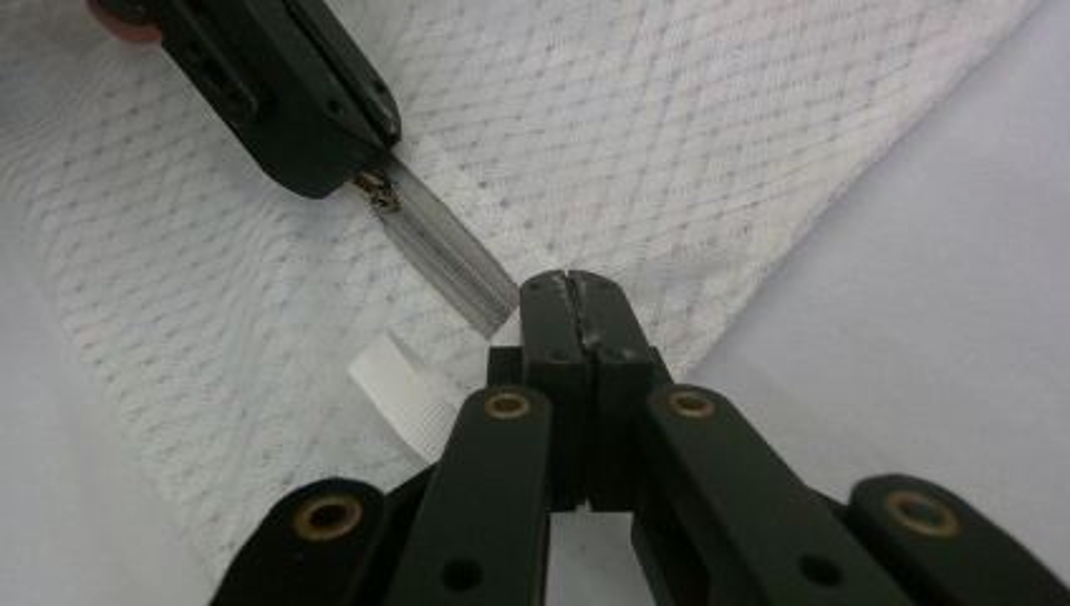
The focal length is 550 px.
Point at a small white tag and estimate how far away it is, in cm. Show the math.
Position in the image: (417, 397)
Endpoints: (386, 418), (433, 372)
Span in pixels = sqrt((433 - 386)^2 + (418 - 372)^2) = 66 px
True span ≈ 1.1 cm
Distance from the camera = focal length * true span / span in pixels = 550 * 1.1 / 66 = 9.2 cm
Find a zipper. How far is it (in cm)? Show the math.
Position in the image: (465, 273)
Endpoints: (415, 263), (460, 222)
Span in pixels = sqrt((460 - 415)^2 + (263 - 222)^2) = 61 px
True span ≈ 1.4 cm
Distance from the camera = focal length * true span / span in pixels = 550 * 1.4 / 61 = 12.6 cm
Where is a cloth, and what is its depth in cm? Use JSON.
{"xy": [639, 135], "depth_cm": 13.2}
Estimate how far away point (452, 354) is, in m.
0.103
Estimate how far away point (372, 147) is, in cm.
11.9
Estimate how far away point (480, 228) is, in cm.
12.7
